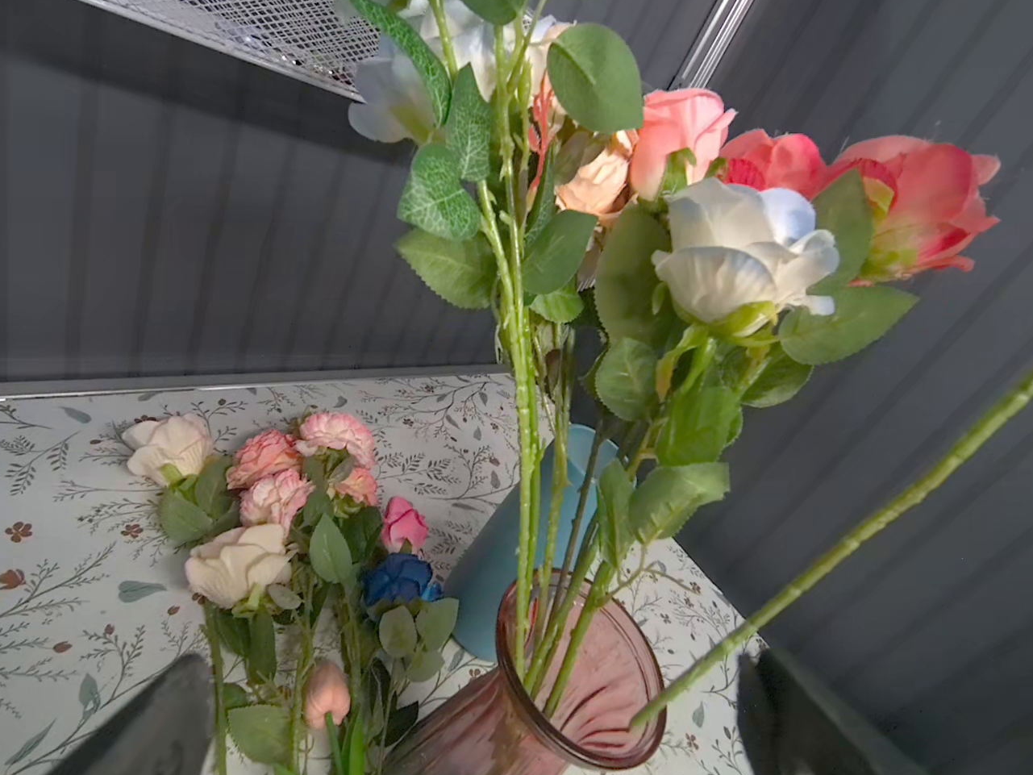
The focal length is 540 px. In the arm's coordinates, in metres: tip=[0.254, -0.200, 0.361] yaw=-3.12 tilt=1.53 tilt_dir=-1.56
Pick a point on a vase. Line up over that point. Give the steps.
Vase: at (474, 772)
Spot straight below the gripper: below the image
Offset right in the image ≈ 0.092 m
Offset up in the image ≈ 0.101 m
Image right, in the arm's axes = (cos(yaw), sin(yaw)) = (cos(-3.12), sin(-3.12)) = (-1.000, -0.022)
Image up, in the arm's axes = (-sin(yaw), cos(yaw)) = (0.022, -1.000)
Move = offset right × image right + offset up × image up = 0.092 × (-1.000, -0.022) + 0.101 × (0.022, -1.000) = (-0.090, -0.103) m
Goal = tip + move = (0.254, -0.200) + (-0.090, -0.103) = (0.164, -0.303) m
Distance to move = √((-0.090)² + (-0.103)²) = 0.137 m
Lined up before the move (within 0.02 m)? 0.137 ≥ 0.02, so no
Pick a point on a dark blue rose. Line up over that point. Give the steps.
Dark blue rose: at (399, 581)
Spot straight below the gripper: below the image
Offset right in the image ≈ 0.047 m
Offset up in the image ≈ 0.254 m
Image right, in the arm's axes = (cos(yaw), sin(yaw)) = (cos(-3.12), sin(-3.12)) = (-1.000, -0.022)
Image up, in the arm's axes = (-sin(yaw), cos(yaw)) = (0.022, -1.000)
Move = offset right × image right + offset up × image up = 0.047 × (-1.000, -0.022) + 0.254 × (0.022, -1.000) = (-0.041, -0.255) m
Goal = tip + move = (0.254, -0.200) + (-0.041, -0.255) = (0.213, -0.455) m
Distance to move = √((-0.041)² + (-0.255)²) = 0.258 m
Lined up before the move (within 0.02 m)? 0.258 ≥ 0.02, so no
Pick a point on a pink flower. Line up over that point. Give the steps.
Pink flower: at (689, 117)
Spot straight below the gripper: below the image
Offset right in the image ≈ 0.069 m
Offset up in the image ≈ 0.223 m
Image right, in the arm's axes = (cos(yaw), sin(yaw)) = (cos(-3.12), sin(-3.12)) = (-1.000, -0.022)
Image up, in the arm's axes = (-sin(yaw), cos(yaw)) = (0.022, -1.000)
Move = offset right × image right + offset up × image up = 0.069 × (-1.000, -0.022) + 0.223 × (0.022, -1.000) = (-0.064, -0.225) m
Goal = tip + move = (0.254, -0.200) + (-0.064, -0.225) = (0.190, -0.425) m
Distance to move = √((-0.064)² + (-0.225)²) = 0.234 m
Lined up before the move (within 0.02 m)? 0.234 ≥ 0.02, so no
